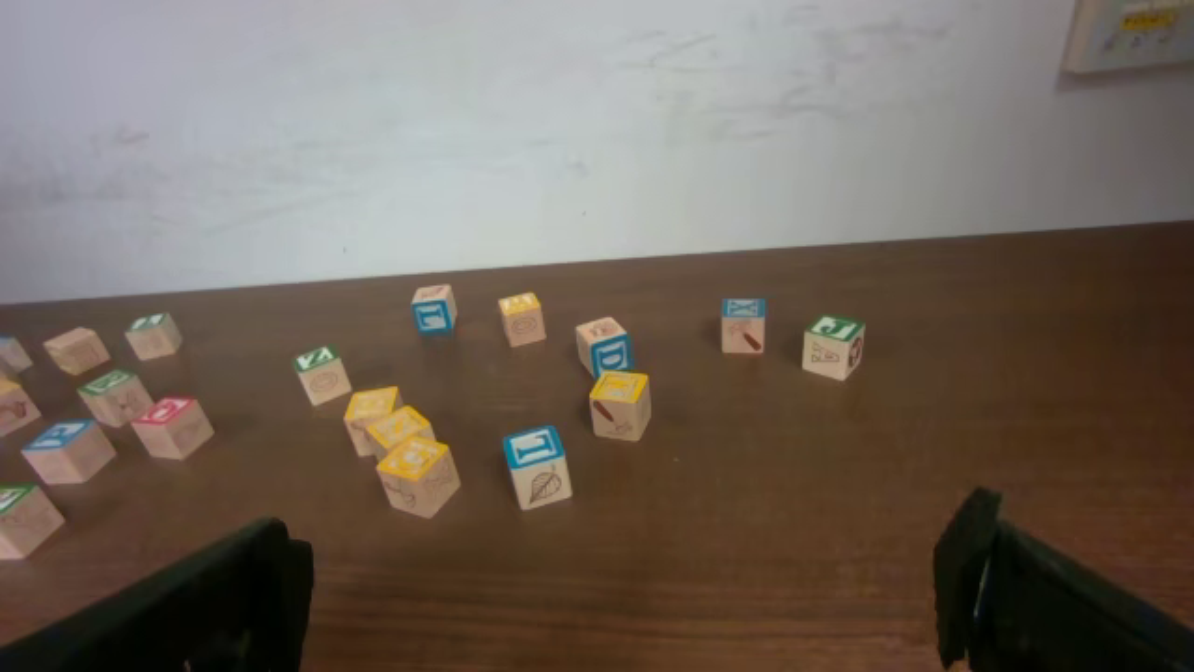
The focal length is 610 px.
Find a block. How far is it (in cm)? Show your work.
Pixel: (536, 463)
Edge pixels: (528, 430), (547, 502)
Size in pixels = √((547 − 528)² + (502 − 430)²) = 74 px
Real size ≈ 4.1 cm
Distance = focal length × real size ÷ size in pixels = 610 × 4.1 ÷ 74 = 33.8 cm
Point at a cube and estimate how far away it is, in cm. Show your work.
Pixel: (834, 335)
Edge pixels: (828, 376), (837, 317)
Size in pixels = √((837 − 828)² + (376 − 317)²) = 60 px
Real size ≈ 4.2 cm
Distance = focal length × real size ÷ size in pixels = 610 × 4.2 ÷ 60 = 42.7 cm
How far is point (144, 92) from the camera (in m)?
0.595
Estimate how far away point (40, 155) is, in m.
0.637
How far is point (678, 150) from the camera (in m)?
0.584
